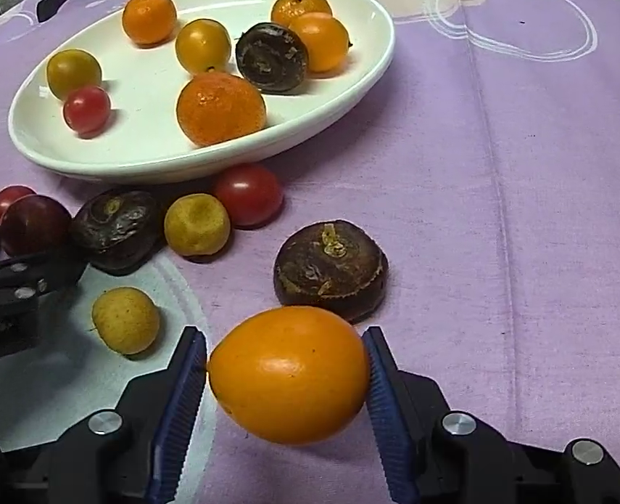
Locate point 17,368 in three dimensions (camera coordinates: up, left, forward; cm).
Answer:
(-5.3, 12.6, 16.0)

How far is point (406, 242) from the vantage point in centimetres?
18.7

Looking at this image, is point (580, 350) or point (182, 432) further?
point (580, 350)

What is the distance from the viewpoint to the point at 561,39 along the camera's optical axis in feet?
0.896

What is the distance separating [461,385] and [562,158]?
135mm

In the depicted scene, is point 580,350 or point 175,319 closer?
point 580,350

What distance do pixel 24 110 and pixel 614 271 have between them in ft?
1.124

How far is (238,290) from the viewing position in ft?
0.588

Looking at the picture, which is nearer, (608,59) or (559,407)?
(559,407)

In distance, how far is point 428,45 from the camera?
28.3 cm

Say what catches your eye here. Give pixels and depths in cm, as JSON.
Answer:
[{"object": "orange fruit", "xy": [289, 374], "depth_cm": 9.9}]

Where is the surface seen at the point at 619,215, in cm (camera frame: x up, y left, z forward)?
(1.5, -14.9, 17.7)

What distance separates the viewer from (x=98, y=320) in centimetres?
15.3

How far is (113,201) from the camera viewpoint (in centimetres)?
18.8

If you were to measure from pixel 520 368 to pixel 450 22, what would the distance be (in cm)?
26.6

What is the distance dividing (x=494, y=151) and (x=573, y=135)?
53mm

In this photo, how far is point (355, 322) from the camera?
16.6 centimetres

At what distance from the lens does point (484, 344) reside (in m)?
0.154
